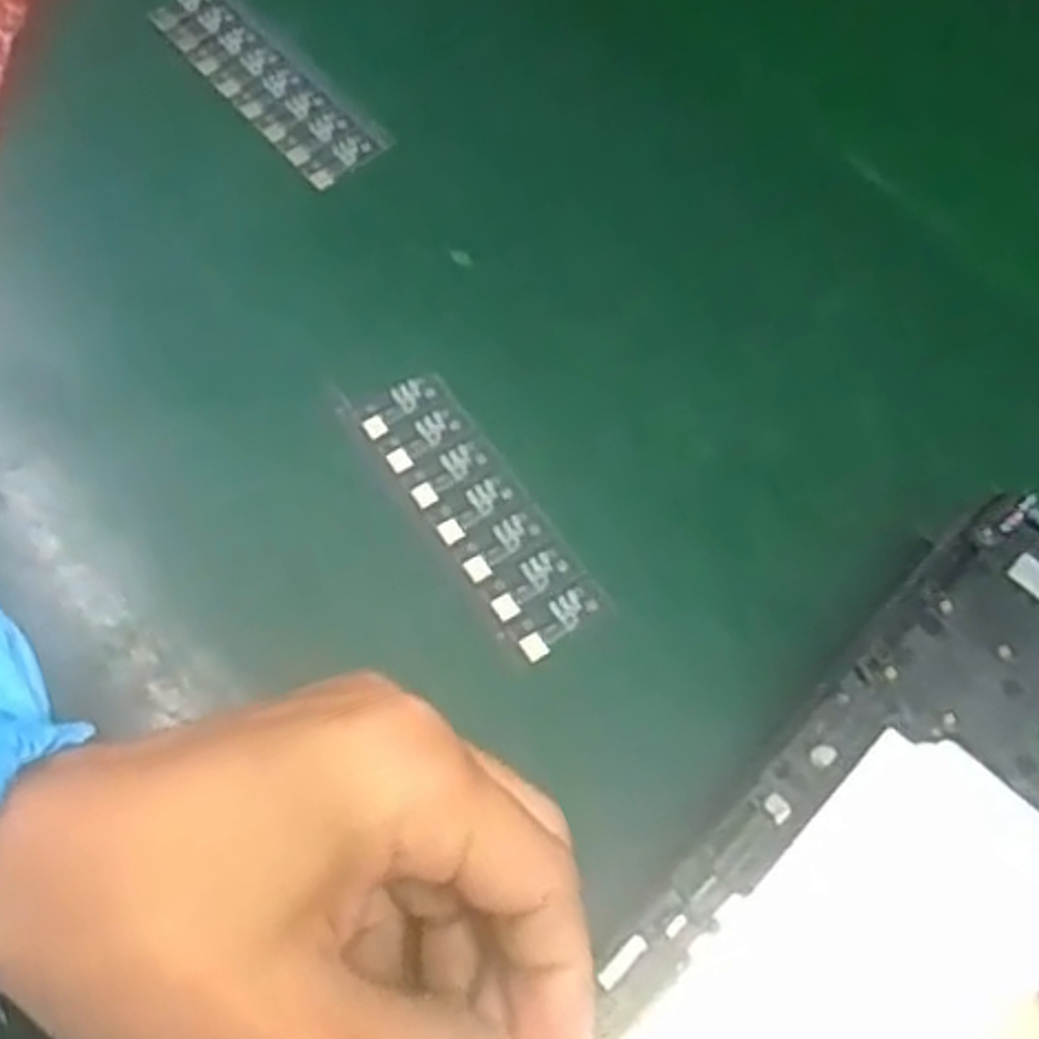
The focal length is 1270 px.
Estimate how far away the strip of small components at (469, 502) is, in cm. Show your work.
Edge pixels: (381, 389), (567, 638)
Physical size: about 7.9 cm
Apparent size = sqrt((567 - 381)^2 + (638 - 389)^2) = 311 px
Depth = focal length * physical size / apparent size = 1270 * 7.9 / 311 = 32.3 cm
